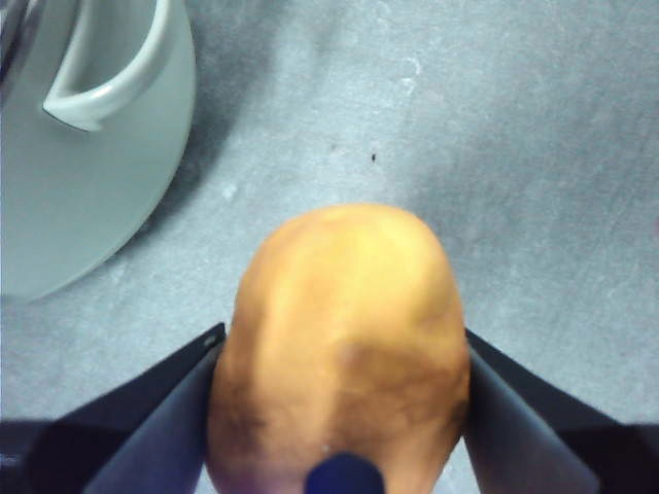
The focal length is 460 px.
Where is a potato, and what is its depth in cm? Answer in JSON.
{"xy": [339, 339], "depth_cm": 8.4}
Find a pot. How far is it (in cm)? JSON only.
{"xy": [104, 77], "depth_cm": 17.1}
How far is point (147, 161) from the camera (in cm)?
22.4
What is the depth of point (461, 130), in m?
0.264
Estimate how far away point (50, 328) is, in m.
0.279
